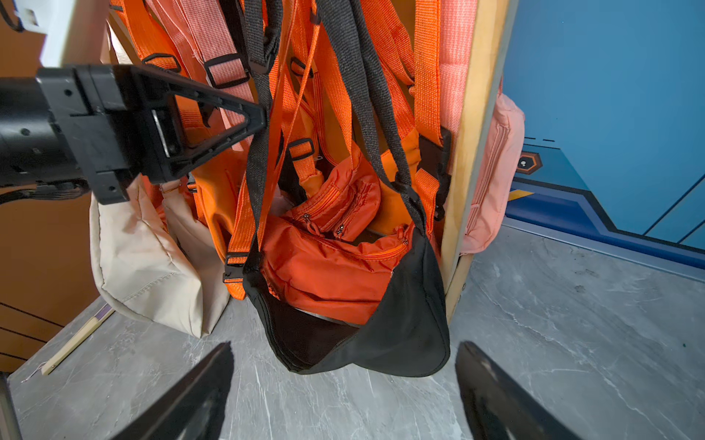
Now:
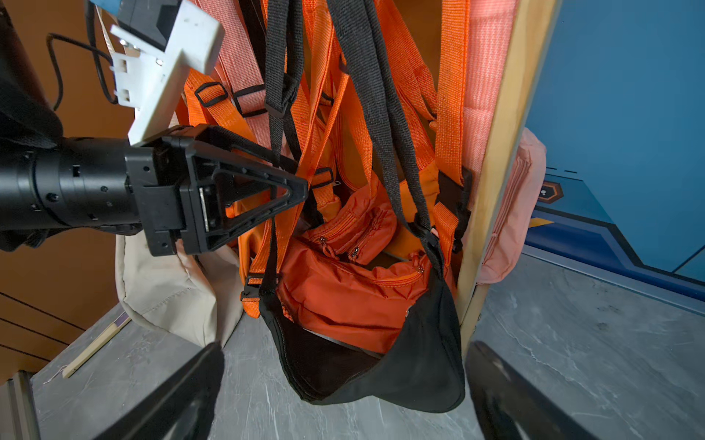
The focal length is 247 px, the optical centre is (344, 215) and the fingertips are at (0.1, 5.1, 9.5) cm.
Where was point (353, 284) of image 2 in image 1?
[339, 259]
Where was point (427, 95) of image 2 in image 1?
[405, 58]
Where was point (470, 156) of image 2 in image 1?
[448, 115]
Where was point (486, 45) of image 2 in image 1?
out of view
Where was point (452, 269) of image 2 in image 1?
[435, 236]
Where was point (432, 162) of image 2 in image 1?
[412, 129]
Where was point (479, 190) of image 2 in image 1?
[457, 148]
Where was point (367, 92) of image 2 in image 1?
[340, 39]
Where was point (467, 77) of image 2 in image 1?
[442, 30]
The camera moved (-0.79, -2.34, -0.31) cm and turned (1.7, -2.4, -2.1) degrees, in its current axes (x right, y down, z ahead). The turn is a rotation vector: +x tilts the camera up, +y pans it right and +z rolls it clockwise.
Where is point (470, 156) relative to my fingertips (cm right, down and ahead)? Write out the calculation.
Match in image 1: (448, 115)
Lens distortion: small, but non-square pixels can throw off triangulation
Depth by eye ≈ 22.2 cm
Right of the camera ≈ 11.3 cm
Down from the camera ≈ -4.9 cm
Offset = (right, down, depth) − fingertips = (11.3, -4.9, 22.2) − (0.1, 5.1, 9.5) = (11.2, -10.0, 12.7) cm
Between the fingers? no
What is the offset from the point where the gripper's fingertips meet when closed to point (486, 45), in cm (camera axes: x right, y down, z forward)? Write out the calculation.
Match in image 1: out of view, so can't triangulate
Depth by eye ≈ 16.6 cm
Right of the camera ≈ 9.5 cm
Down from the camera ≈ -10.6 cm
Offset = (right, down, depth) − fingertips = (9.5, -10.6, 16.6) − (0.1, 5.1, 9.5) = (9.4, -15.7, 7.1) cm
Between the fingers? no
